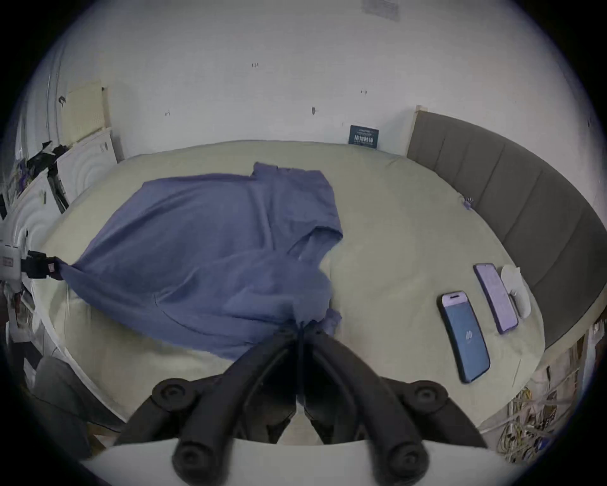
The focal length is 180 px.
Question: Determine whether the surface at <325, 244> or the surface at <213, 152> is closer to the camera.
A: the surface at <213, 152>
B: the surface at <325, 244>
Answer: B

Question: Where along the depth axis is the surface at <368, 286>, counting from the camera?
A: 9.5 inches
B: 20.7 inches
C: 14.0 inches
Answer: A

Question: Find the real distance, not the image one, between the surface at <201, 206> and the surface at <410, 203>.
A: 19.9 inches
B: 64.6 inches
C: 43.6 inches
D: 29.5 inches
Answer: A

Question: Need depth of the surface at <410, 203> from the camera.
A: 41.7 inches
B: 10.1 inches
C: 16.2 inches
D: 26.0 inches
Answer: C

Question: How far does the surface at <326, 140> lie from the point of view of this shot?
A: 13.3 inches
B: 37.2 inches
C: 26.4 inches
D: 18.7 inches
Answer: B

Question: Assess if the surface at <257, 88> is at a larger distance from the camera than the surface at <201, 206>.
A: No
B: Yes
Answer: B

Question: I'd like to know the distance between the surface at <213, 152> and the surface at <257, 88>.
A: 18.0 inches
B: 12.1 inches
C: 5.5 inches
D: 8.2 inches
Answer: A

